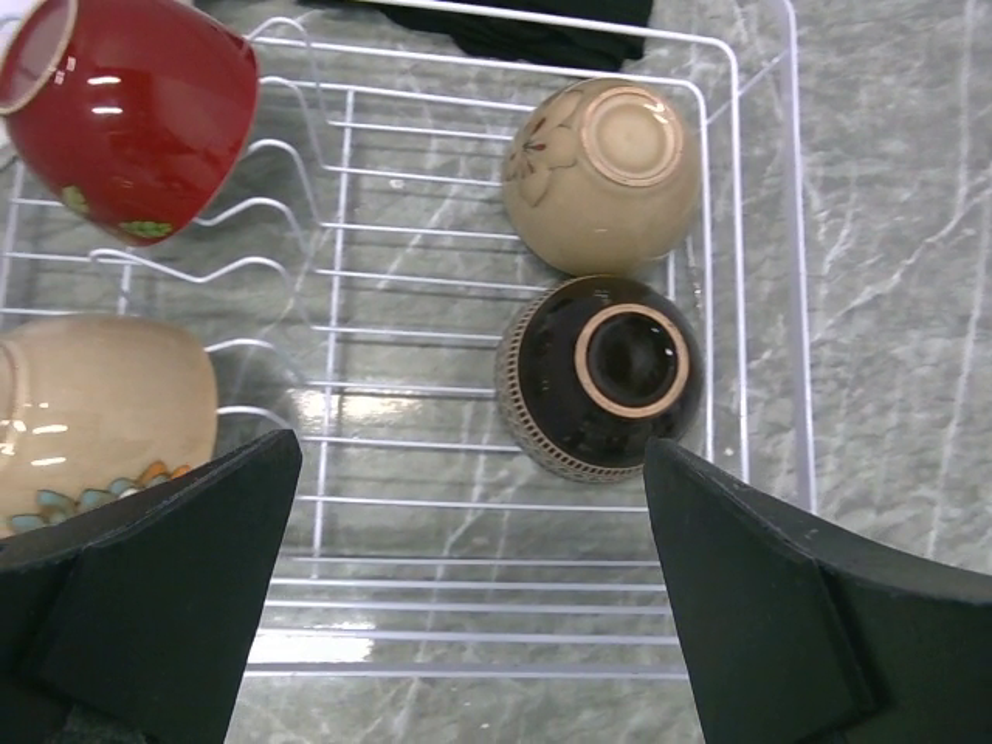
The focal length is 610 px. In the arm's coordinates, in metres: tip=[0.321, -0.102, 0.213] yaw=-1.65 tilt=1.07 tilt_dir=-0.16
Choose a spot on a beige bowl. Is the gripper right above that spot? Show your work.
Beige bowl: pixel (600, 174)
Where the gripper would land: (437, 470)
Gap right in the picture: about 0.071 m
Gap up in the picture: about 0.139 m
Picture right, in the arm's axes = (cos(yaw), sin(yaw)) = (cos(-1.65), sin(-1.65)) = (-0.079, -0.997)
Picture up, in the arm's axes = (-sin(yaw), cos(yaw)) = (0.997, -0.079)
Move = gap right * picture right + gap up * picture up = 0.071 * (-0.079, -0.997) + 0.139 * (0.997, -0.079) = (0.133, -0.082) m
New position = tip + move = (0.321, -0.102) + (0.133, -0.082) = (0.454, -0.184) m
Distance to move = sqrt(0.133^2 + (-0.082)^2) = 0.156 m
Lined up (within 0.02 m)? 0.156 >= 0.02, so no
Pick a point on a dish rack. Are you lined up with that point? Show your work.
Dish rack: pixel (352, 278)
Where the gripper would land: (437, 470)
Gap right in the picture: about -0.052 m
Gap up in the picture: about 0.109 m
Picture right, in the arm's axes = (cos(yaw), sin(yaw)) = (cos(-1.65), sin(-1.65)) = (-0.079, -0.997)
Picture up, in the arm's axes = (-sin(yaw), cos(yaw)) = (0.997, -0.079)
Move = gap right * picture right + gap up * picture up = -0.052 * (-0.079, -0.997) + 0.109 * (0.997, -0.079) = (0.113, 0.043) m
New position = tip + move = (0.321, -0.102) + (0.113, 0.043) = (0.434, -0.059) m
Distance to move = sqrt(0.113^2 + 0.043^2) = 0.121 m
Lined up (within 0.02 m)? 0.121 >= 0.02, so no
